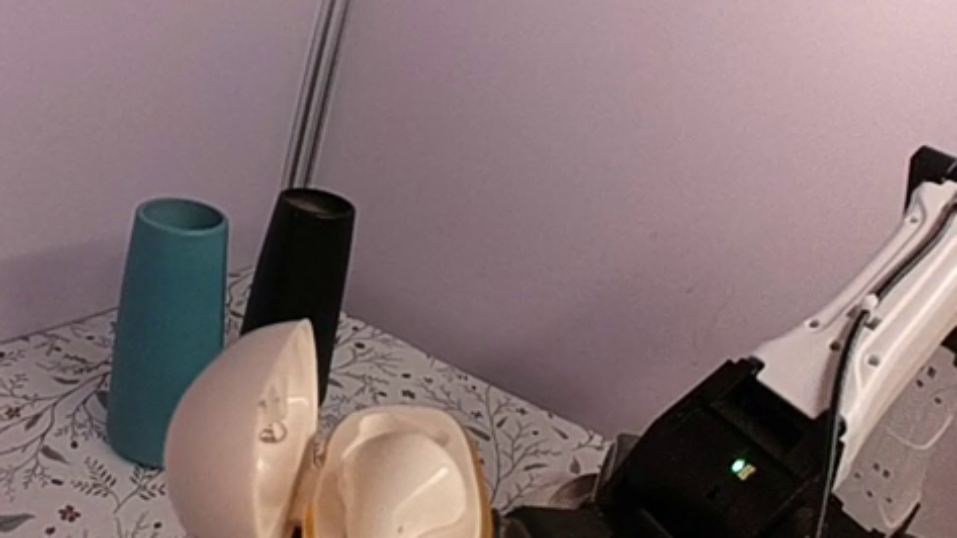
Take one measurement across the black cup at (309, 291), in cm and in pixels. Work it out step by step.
Actual span ≈ 8.3 cm
Edges: (254, 282), (343, 298)
Apparent span = √((343 - 254)² + (298 - 282)²) = 90 px
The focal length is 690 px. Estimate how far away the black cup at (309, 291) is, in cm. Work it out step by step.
Depth = focal length × actual span / apparent span = 690 × 8.3 / 90 = 63.6 cm
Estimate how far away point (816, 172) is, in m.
0.64
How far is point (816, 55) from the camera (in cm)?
62.3
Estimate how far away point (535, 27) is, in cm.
78.1
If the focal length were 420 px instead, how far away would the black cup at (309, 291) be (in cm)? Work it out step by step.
Depth = focal length × actual span / apparent span = 420 × 8.3 / 90 = 38.7 cm
